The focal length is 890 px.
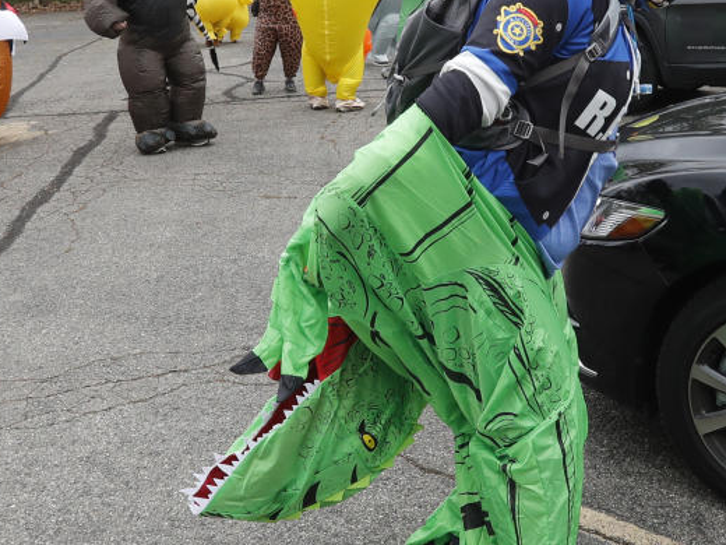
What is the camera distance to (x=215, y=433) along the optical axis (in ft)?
10.5

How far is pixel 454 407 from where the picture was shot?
1.92 m

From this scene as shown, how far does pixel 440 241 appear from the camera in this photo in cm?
169

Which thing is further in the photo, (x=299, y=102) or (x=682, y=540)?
(x=299, y=102)

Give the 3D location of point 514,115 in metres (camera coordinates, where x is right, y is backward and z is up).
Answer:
(0.29, -1.79, 0.31)

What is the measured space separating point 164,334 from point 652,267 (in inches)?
86.2

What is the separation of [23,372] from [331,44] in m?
5.47

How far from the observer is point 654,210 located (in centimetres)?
278

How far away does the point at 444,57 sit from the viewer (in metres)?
1.85

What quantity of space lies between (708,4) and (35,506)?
7274 mm

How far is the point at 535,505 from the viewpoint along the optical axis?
178 centimetres

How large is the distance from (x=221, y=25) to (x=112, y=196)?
6.96m

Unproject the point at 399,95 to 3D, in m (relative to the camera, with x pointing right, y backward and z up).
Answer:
(0.08, -2.01, 0.40)

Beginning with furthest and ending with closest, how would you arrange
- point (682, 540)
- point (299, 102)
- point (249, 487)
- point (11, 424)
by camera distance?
point (299, 102), point (11, 424), point (682, 540), point (249, 487)

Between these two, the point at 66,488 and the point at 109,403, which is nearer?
the point at 66,488

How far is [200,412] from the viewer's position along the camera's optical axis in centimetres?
334

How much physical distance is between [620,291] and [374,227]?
138 centimetres

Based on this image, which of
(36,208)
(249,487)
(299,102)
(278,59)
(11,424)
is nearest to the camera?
(249,487)

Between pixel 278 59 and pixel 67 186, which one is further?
pixel 278 59

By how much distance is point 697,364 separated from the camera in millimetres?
2709

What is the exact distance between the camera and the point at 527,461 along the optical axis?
176cm

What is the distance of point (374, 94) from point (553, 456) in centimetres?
855

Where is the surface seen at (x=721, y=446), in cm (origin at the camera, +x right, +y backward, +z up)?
(101, -275, -49)
